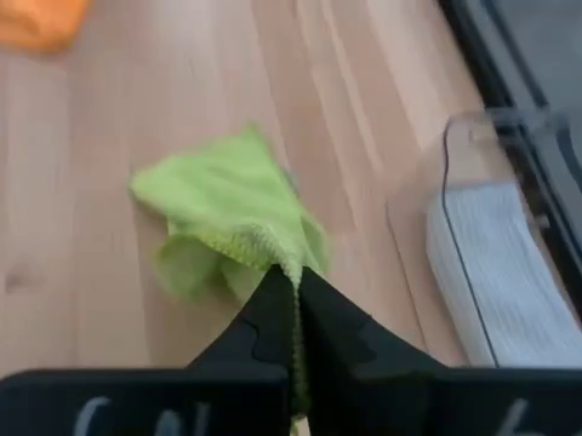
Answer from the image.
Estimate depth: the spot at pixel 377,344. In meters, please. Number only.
0.07
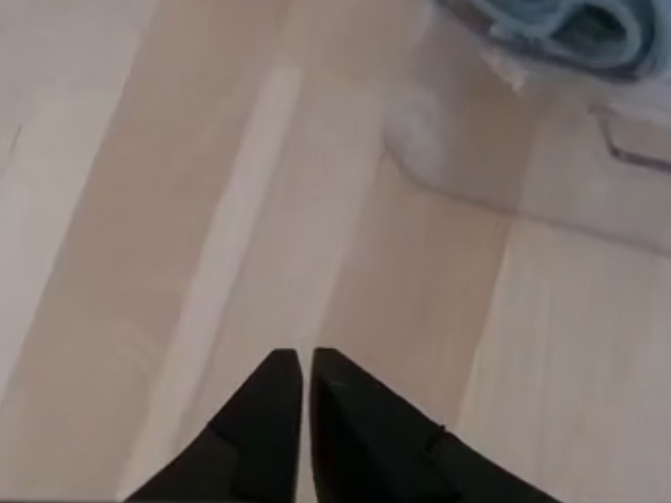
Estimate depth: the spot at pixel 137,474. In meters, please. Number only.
0.19
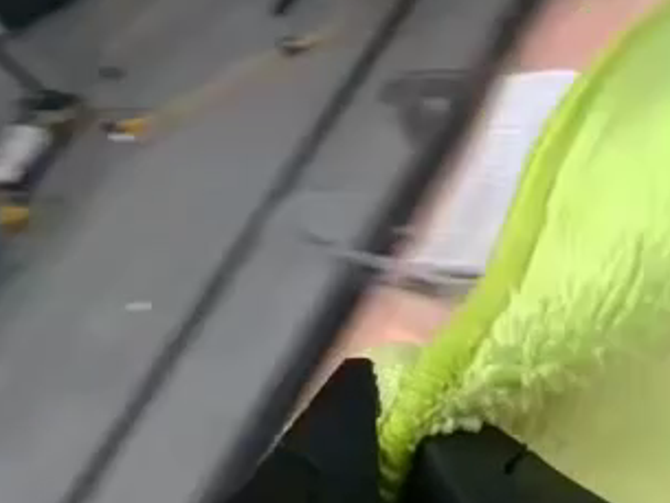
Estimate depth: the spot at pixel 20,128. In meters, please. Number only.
3.33
